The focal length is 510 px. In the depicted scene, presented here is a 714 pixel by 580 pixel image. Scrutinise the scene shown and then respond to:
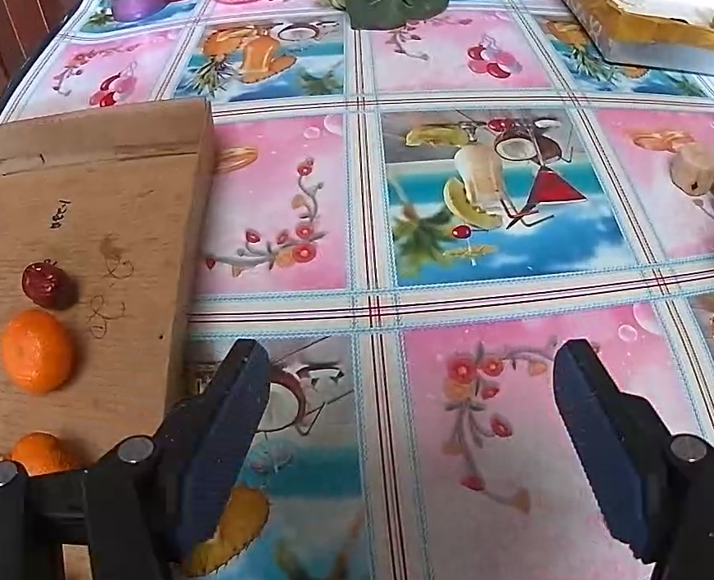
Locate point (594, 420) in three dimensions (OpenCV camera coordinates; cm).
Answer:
(4.4, 2.6, 8.6)

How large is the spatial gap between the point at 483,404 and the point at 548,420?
2.8cm

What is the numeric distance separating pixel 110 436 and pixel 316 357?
98mm

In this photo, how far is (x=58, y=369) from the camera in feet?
0.62

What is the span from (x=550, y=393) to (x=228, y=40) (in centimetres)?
35.3

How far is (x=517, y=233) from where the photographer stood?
24.6cm

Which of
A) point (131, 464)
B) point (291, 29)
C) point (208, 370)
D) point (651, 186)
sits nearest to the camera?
point (131, 464)

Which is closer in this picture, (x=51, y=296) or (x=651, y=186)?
(x=51, y=296)

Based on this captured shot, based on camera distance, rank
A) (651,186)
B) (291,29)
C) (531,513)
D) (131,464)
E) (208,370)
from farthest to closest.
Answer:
(291,29) → (651,186) → (208,370) → (531,513) → (131,464)

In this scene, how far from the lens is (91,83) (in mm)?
347

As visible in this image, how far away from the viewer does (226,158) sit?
28.5 cm

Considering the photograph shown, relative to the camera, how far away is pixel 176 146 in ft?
0.91

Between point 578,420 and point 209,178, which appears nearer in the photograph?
point 578,420

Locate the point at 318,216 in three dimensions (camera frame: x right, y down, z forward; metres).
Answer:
(-0.020, -0.038, 0.258)

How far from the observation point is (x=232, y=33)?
0.37 m

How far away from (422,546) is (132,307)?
0.540ft

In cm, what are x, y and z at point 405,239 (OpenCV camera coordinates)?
(2.4, -2.5, 24.7)

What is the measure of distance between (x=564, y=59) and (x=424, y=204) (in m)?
0.20

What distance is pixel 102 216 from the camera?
0.848 ft

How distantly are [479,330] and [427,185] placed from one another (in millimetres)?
91

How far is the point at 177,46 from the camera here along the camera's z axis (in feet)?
1.20

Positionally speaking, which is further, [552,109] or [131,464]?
[552,109]

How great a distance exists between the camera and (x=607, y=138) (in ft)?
0.92
